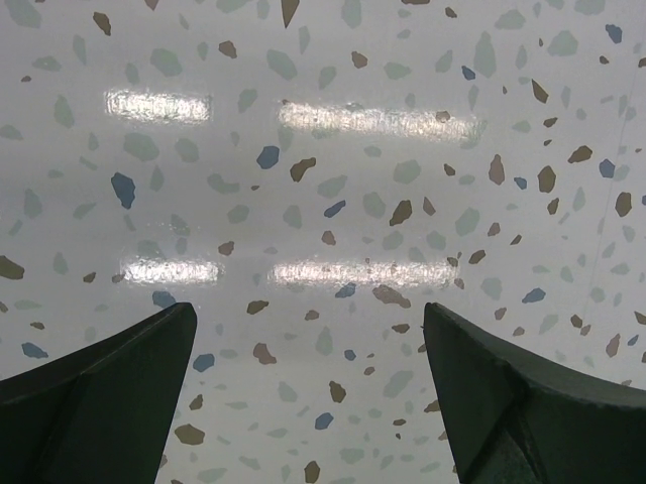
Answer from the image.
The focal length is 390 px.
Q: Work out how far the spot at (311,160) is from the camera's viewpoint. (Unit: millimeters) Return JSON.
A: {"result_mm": 251}
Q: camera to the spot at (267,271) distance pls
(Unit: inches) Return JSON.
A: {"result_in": 10.3}
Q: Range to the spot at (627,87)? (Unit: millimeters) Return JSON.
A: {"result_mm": 275}
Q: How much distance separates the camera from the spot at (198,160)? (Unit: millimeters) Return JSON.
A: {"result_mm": 239}
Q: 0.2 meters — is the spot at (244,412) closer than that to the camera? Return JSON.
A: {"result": false}
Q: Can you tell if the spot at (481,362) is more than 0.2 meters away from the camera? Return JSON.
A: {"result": false}
